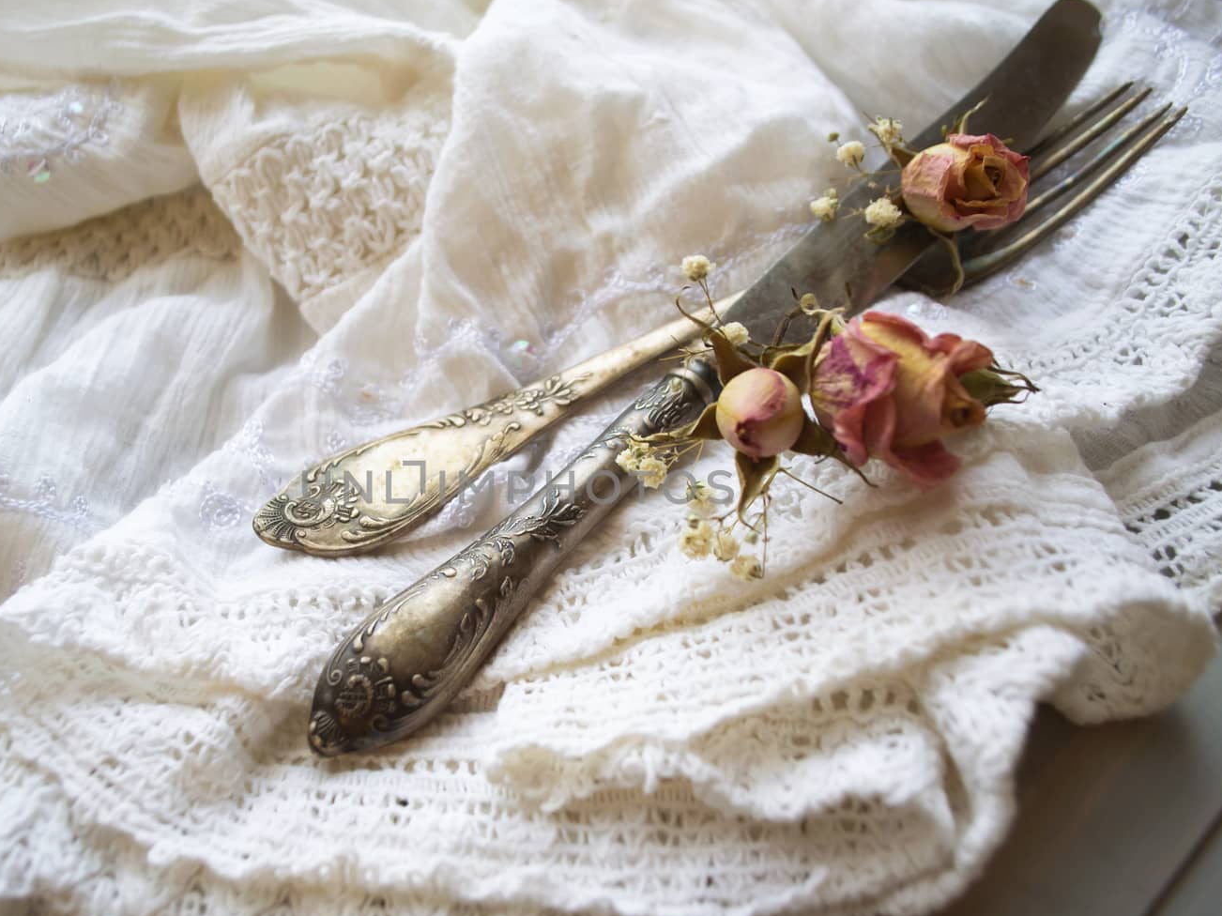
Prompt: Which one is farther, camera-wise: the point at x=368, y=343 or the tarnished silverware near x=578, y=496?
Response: My answer is the point at x=368, y=343.

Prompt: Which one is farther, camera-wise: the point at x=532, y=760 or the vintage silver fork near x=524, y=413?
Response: My answer is the vintage silver fork near x=524, y=413.

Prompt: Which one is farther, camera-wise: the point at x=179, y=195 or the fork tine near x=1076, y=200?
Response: My answer is the point at x=179, y=195.

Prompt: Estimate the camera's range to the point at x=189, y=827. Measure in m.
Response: It's 0.194 m away.

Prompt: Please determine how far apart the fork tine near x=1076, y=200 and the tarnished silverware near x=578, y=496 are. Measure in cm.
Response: Best guess: 12.1 cm.

